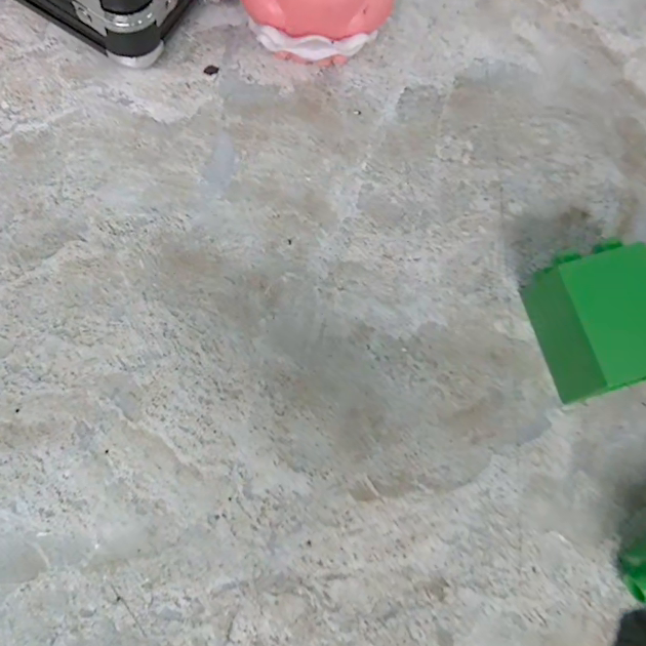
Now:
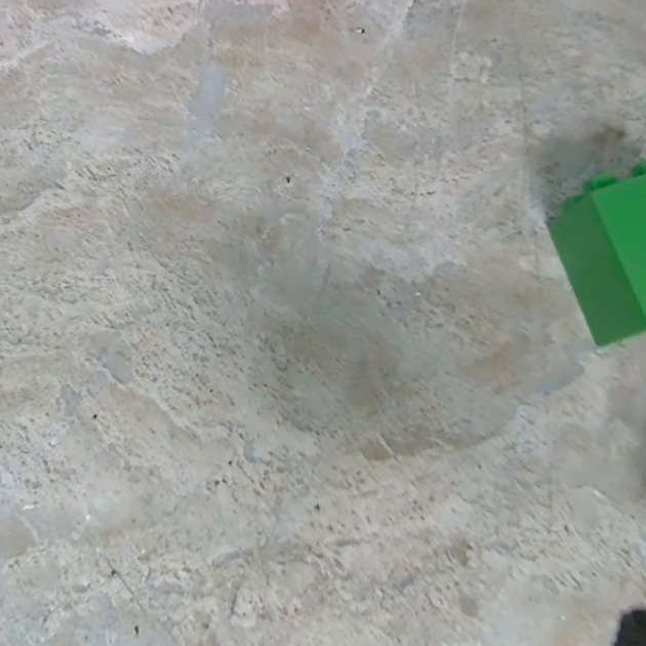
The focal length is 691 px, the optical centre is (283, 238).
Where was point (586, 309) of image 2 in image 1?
[553, 369]
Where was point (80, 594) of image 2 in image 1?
[86, 618]
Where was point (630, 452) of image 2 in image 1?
[591, 501]
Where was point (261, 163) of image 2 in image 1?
[266, 226]
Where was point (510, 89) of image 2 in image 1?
[488, 171]
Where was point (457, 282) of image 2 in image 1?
[439, 341]
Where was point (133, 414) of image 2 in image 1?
[142, 451]
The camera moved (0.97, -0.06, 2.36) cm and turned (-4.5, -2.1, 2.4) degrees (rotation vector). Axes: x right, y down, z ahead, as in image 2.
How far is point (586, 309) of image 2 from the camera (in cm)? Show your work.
Same point in image 1: (553, 369)
Lens distortion: small, but non-square pixels can throw off triangulation
Depth ~ 21.2 cm
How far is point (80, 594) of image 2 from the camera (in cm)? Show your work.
Same point in image 1: (86, 618)
Lens distortion: small, but non-square pixels can throw off triangulation
Depth ~ 19.1 cm
